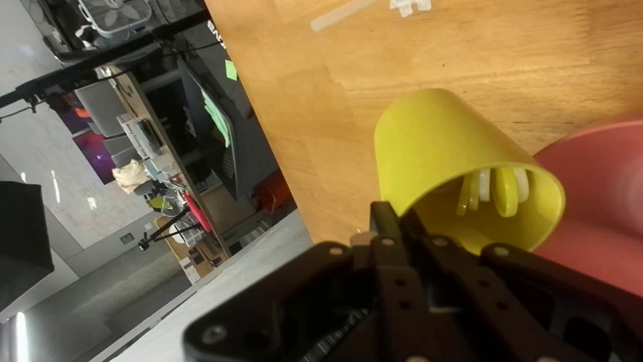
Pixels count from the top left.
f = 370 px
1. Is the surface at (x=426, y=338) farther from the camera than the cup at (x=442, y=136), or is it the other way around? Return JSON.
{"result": "cup at (x=442, y=136)"}
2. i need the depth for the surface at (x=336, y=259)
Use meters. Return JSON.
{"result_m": 0.117}
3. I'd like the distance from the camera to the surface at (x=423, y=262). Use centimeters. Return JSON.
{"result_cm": 13.2}
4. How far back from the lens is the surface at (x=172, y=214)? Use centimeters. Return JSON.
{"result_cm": 289.9}
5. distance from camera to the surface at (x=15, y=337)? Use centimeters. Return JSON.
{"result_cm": 473.9}
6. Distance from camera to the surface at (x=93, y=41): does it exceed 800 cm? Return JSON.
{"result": false}
